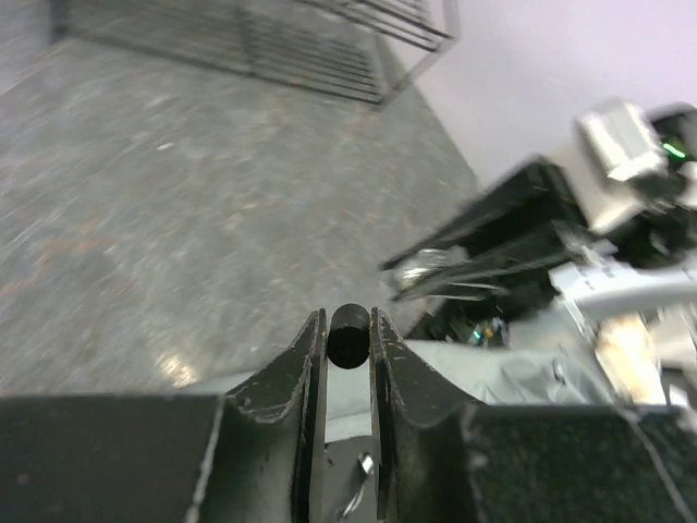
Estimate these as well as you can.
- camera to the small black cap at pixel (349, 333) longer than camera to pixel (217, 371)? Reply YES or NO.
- NO
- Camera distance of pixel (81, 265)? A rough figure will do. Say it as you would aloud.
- thirty-seven centimetres
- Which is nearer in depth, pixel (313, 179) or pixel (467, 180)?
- pixel (313, 179)
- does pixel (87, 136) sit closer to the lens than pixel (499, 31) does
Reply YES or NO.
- YES
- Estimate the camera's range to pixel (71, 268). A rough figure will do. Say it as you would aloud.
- thirty-seven centimetres
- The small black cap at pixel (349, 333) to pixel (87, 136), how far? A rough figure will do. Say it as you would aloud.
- forty centimetres
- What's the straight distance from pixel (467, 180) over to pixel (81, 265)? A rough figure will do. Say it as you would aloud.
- sixty-three centimetres
